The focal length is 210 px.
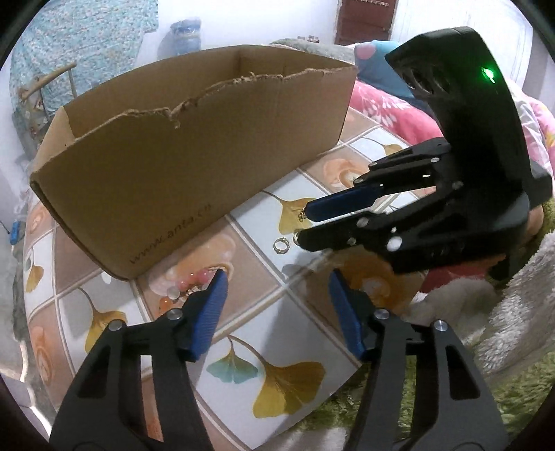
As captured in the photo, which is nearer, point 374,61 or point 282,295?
point 282,295

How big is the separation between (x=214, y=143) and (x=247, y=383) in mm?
148

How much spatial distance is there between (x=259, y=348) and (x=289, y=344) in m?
0.019

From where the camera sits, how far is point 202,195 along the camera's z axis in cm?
14.1

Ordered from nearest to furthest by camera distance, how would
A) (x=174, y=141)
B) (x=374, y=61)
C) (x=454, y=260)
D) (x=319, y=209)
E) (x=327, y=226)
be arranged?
(x=454, y=260)
(x=174, y=141)
(x=327, y=226)
(x=319, y=209)
(x=374, y=61)

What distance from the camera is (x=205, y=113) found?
9.9 centimetres

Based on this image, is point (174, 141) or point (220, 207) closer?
point (174, 141)

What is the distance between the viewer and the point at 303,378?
104mm

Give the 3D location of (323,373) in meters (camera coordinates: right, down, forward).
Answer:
(0.027, 0.095, 0.107)

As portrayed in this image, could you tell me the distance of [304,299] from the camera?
139 millimetres

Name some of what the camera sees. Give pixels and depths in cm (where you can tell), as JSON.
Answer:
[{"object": "ginkgo-patterned tabletop", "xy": [263, 347], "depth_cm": 11.7}, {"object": "pink floral blanket", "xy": [381, 111], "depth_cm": 35.8}, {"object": "torn-edged open cardboard box", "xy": [194, 156], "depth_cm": 11.4}, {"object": "green rug", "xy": [520, 381]}]

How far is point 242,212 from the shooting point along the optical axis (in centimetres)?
18.3

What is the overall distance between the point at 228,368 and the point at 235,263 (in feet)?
0.249

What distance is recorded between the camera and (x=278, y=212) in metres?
0.186

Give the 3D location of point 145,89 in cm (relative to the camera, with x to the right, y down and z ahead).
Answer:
(-18.4, -18.1, 20.7)

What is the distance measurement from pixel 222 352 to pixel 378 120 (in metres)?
0.444

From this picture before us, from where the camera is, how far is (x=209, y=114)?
102 millimetres

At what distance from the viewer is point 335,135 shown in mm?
249
